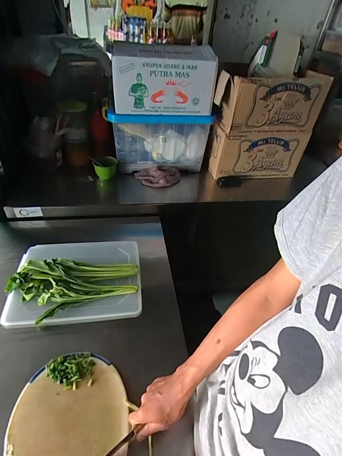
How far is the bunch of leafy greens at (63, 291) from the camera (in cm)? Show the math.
Edges: (21, 301), (132, 264)
Physical span ~ 32.6 cm
Apparent span = sqrt((132 - 21)**2 + (301 - 264)**2) = 117 px
Focal length ~ 260 px
Distance from the camera = focal length * physical span / apparent span = 260 * 32.6 / 117 = 72.4 cm
